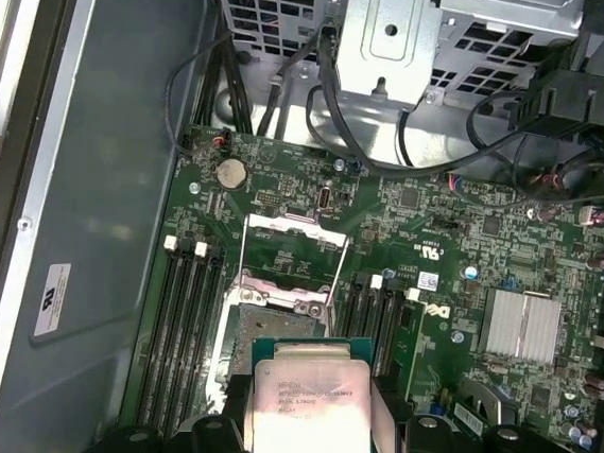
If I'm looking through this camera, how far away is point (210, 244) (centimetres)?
~28.5 centimetres
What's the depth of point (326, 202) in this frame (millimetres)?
~278 millimetres
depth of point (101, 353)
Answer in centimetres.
~23.5 centimetres
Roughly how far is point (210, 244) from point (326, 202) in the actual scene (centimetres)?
~8.3 centimetres
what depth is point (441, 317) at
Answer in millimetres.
~285 millimetres
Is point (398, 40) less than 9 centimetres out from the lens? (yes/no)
no
